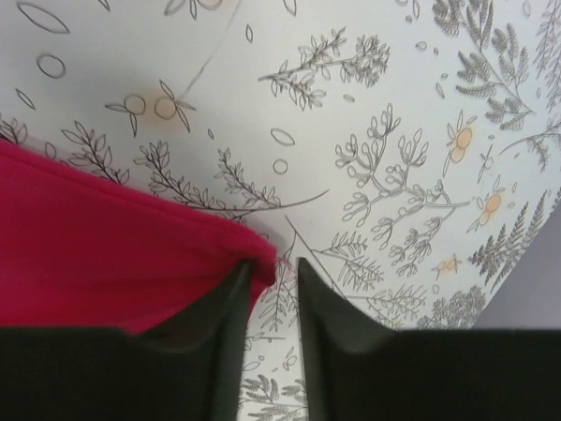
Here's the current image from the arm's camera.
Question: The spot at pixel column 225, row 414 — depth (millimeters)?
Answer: 84 millimeters

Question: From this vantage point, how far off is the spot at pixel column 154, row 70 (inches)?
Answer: 4.3 inches

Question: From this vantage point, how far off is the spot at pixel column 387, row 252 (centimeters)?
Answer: 19.1 centimeters

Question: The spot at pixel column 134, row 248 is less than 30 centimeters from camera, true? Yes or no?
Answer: Yes

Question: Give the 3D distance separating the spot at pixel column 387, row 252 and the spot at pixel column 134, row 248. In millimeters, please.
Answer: 125 millimeters

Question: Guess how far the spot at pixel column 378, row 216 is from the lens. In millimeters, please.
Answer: 178 millimeters

